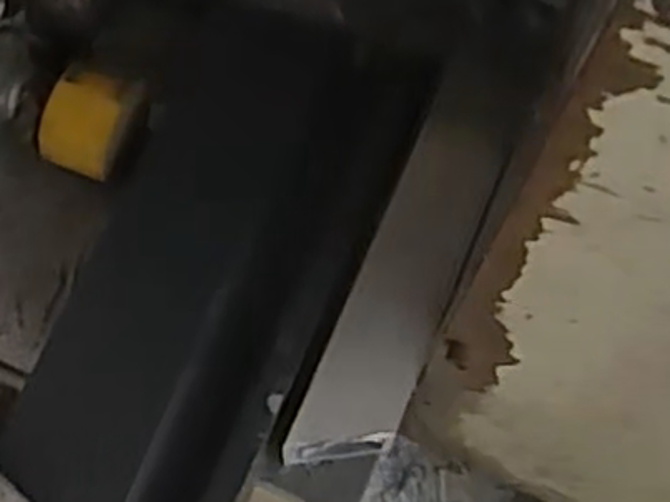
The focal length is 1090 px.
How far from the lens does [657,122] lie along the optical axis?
0.182 m

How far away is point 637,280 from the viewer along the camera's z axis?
0.244 m

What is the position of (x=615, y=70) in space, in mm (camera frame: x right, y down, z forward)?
(43, -28, 173)

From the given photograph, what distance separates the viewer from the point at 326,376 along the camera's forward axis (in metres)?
0.347

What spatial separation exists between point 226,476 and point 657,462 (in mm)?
145

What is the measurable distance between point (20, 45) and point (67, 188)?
5.6 cm

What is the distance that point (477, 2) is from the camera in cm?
34.9

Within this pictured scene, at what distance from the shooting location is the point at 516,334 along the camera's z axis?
0.313 m

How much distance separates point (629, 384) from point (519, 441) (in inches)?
4.64

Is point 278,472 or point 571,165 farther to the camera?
point 278,472

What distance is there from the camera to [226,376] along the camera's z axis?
34.6cm

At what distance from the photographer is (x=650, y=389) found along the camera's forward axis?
311 mm

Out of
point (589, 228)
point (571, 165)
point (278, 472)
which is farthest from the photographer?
point (278, 472)

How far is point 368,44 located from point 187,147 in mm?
77

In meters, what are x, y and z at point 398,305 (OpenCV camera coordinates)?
(0.020, 0.017, 0.358)

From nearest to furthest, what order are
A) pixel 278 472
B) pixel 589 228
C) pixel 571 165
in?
pixel 571 165 < pixel 589 228 < pixel 278 472

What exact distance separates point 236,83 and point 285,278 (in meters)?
0.095

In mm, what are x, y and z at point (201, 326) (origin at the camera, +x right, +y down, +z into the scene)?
(-44, 25, 354)

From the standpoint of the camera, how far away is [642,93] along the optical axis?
176 mm

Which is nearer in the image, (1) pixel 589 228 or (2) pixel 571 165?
(2) pixel 571 165

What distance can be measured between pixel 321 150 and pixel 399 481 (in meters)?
0.292

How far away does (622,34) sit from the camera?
0.163 m
